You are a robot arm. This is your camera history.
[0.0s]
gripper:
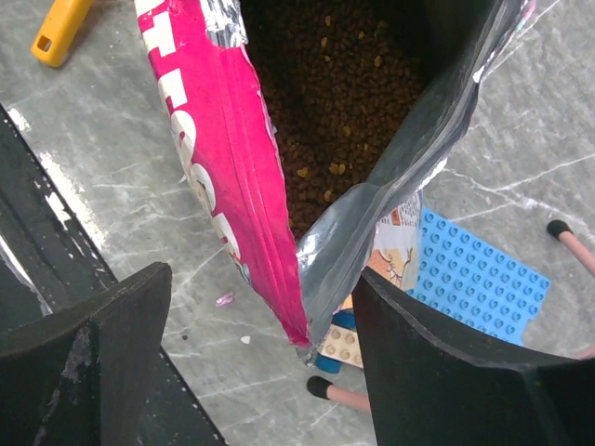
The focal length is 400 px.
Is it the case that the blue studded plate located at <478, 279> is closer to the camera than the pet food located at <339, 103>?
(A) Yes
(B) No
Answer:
(B)
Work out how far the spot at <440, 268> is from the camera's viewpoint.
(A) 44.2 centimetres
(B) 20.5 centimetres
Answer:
(A)
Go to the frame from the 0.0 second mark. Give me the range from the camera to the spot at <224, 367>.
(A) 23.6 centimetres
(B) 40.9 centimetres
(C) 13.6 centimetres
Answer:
(B)
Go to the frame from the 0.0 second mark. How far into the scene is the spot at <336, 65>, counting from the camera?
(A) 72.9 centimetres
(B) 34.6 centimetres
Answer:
(B)
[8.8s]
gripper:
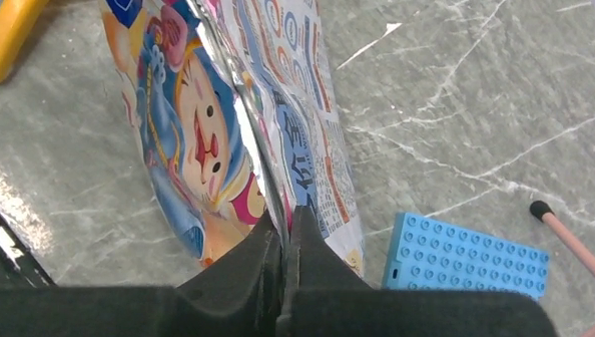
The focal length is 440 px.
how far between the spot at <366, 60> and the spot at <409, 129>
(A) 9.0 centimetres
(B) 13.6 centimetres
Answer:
(A)
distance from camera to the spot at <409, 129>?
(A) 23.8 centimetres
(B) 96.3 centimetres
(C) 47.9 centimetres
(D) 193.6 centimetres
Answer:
(C)
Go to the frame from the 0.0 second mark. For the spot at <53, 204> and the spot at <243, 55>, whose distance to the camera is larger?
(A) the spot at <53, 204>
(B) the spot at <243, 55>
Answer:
(A)
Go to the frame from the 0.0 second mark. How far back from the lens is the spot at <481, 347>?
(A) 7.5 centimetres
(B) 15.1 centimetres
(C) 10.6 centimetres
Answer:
(A)
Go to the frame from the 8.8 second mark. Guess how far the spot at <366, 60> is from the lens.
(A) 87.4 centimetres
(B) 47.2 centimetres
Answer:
(B)
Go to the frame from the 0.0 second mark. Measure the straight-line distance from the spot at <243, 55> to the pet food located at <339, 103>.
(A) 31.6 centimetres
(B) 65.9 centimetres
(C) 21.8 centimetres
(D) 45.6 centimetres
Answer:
(C)
